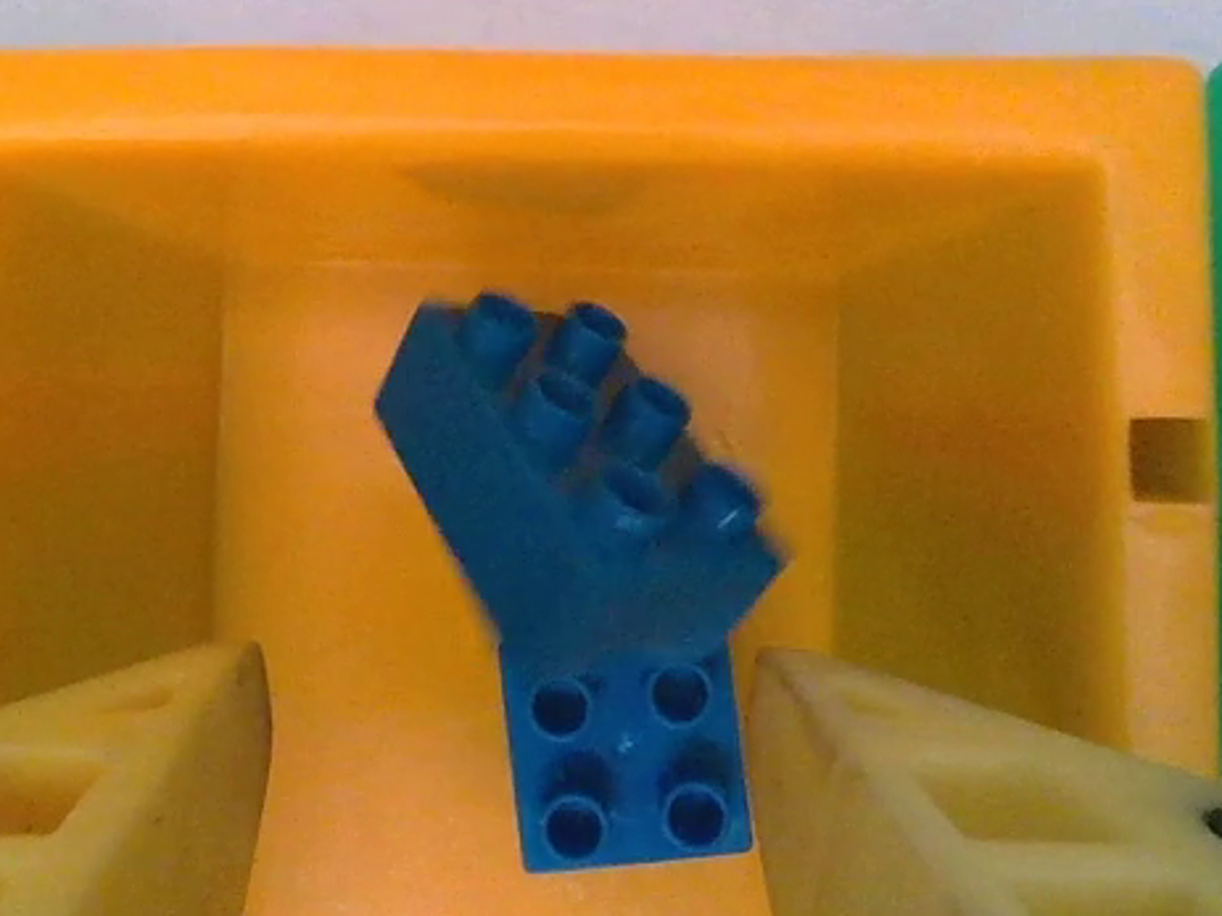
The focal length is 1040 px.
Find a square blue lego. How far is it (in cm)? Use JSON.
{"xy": [629, 758], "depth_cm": 13.5}
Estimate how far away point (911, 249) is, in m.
0.128
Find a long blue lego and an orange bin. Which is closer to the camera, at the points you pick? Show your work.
Long blue lego: pixel (568, 473), depth: about 11.6 cm
Orange bin: pixel (529, 114), depth: about 9.0 cm
Compare the depths: 9.0 < 11.6
Answer: orange bin
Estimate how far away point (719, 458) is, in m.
0.162
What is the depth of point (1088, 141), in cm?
8.7
